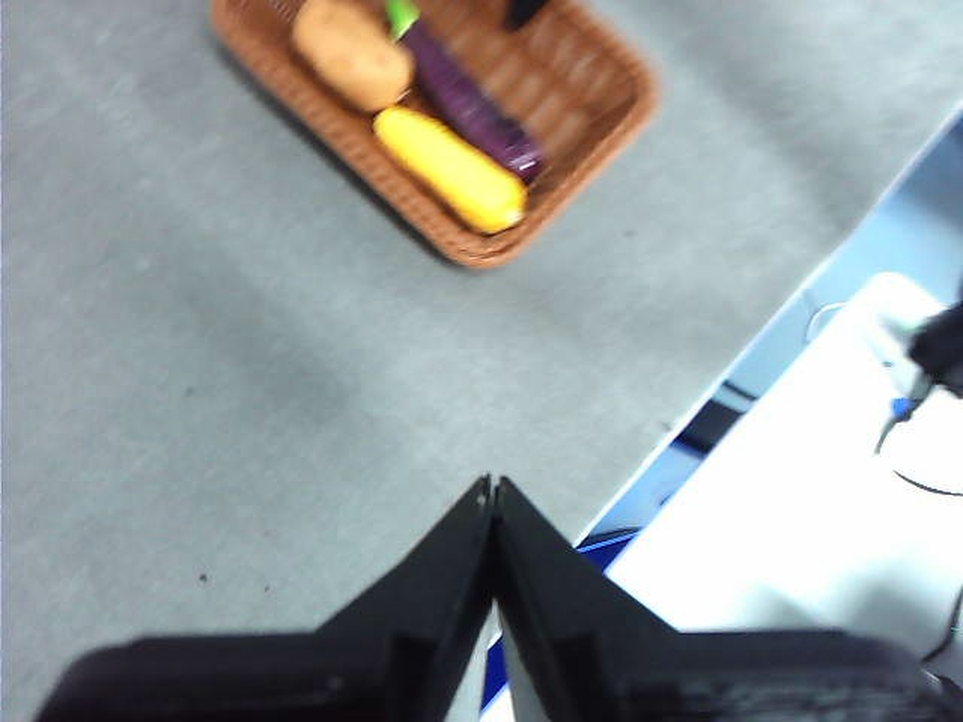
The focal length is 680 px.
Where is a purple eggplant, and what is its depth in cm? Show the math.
Position in the image: (459, 101)
Endpoints: (437, 109), (471, 79)
Span in pixels = sqrt((471 - 437)**2 + (109 - 79)**2) = 45 px
True span ~ 3.4 cm
Depth = focal length * true span / span in pixels = 680 * 3.4 / 45 = 51.4 cm
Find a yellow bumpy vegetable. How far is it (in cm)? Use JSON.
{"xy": [486, 194], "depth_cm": 48.8}
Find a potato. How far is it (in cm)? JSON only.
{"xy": [339, 36], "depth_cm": 51.1}
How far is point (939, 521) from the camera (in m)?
0.488
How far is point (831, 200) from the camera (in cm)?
59.0
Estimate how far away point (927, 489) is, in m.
0.496
